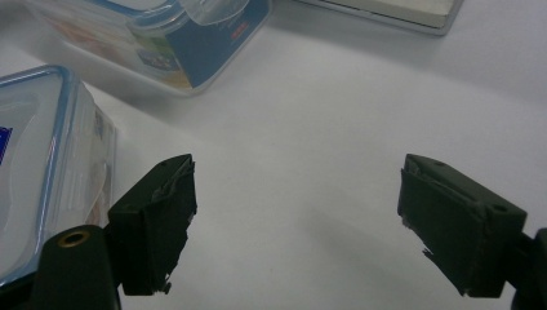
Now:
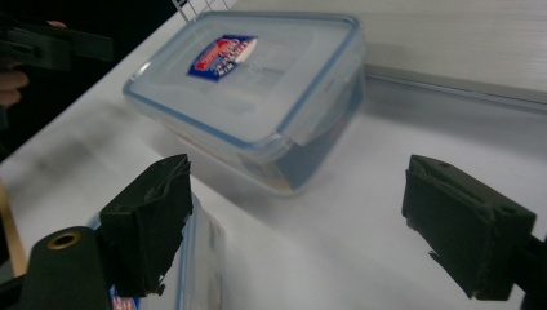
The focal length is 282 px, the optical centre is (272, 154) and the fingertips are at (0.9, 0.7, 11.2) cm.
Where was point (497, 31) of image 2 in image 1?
out of view
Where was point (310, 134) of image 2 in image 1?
[208, 15]
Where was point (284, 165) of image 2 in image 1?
[180, 50]
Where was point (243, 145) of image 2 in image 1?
[132, 12]
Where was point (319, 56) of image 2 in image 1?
out of view
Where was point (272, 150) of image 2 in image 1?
[164, 21]
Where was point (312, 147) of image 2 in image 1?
[212, 37]
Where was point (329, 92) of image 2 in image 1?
out of view
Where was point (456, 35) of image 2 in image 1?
out of view
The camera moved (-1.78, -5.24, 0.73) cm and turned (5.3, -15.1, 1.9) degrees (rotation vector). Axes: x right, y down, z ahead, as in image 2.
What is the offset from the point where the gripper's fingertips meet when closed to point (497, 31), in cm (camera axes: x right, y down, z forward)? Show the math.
Match in image 1: out of view, so can't triangulate
Depth by eye ~ 20.3 cm
Right of the camera ~ 16.4 cm
Down from the camera ~ -9.0 cm
Offset = (right, down, depth) - fingertips = (16.4, -9.0, 20.3) - (0.9, 0.7, 11.2) = (15.5, -9.7, 9.1) cm
Between the fingers? no
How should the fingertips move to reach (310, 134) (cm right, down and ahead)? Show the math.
Match in image 1: (208, 15)
Lens distortion: small
Corrected for the turn = (208, 15) rotated by (-5.3, 15.1, -1.9) degrees = (281, 50)
Disparity in y = 50 - 134 = -84 px
Pixels from centre = 50 - 154 = -104 px
Depth = (focal length * move down - pixels from centre * move ahead) / disparity = (282 * (-5.24) - (-104) * 0.73) / (-84) = (-1477.68 - (-75.92)) / (-84) = -1401.76 / (-84) = 16.7 cm
Right of the camera = (x - centre x) * depth / focal length = (310 - 272) * 16.7 / 282 = 2.3 cm
Down from the camera = (y - centre y) * depth / focal length = (134 - 154) * 16.7 / 282 = -1.2 cm
Offset = (right, down, depth) - fingertips = (2.3, -1.2, 16.7) - (0.9, 0.7, 11.2) = (1.4, -1.9, 5.5) cm
Between the fingers? no
